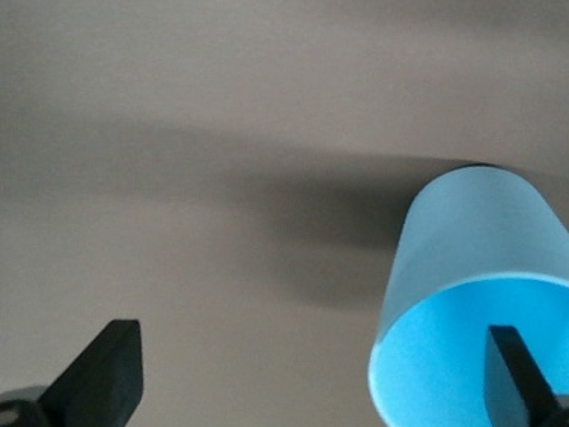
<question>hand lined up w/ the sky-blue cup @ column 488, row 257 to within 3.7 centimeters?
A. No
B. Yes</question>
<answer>A</answer>
